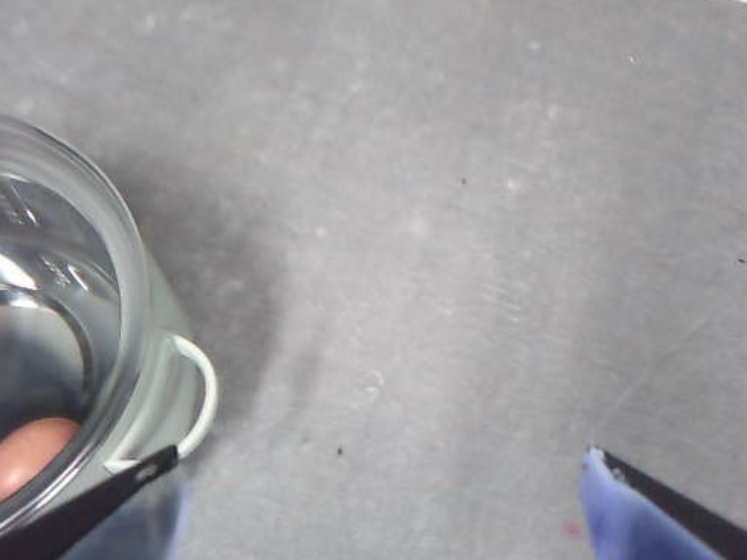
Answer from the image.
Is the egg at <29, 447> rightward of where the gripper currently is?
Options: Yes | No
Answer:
No
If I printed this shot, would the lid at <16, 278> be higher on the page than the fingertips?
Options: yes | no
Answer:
yes
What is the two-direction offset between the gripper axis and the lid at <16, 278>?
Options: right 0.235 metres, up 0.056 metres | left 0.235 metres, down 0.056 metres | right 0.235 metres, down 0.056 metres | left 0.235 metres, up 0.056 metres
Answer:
left 0.235 metres, down 0.056 metres
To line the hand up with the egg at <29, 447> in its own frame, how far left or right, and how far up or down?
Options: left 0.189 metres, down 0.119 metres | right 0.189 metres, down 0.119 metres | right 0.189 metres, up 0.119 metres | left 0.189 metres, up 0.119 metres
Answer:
left 0.189 metres, down 0.119 metres
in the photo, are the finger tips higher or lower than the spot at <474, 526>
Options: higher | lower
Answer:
higher
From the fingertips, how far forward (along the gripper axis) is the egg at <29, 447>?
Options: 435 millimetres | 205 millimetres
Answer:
205 millimetres
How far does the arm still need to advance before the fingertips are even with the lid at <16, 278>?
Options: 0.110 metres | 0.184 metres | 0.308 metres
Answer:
0.308 metres
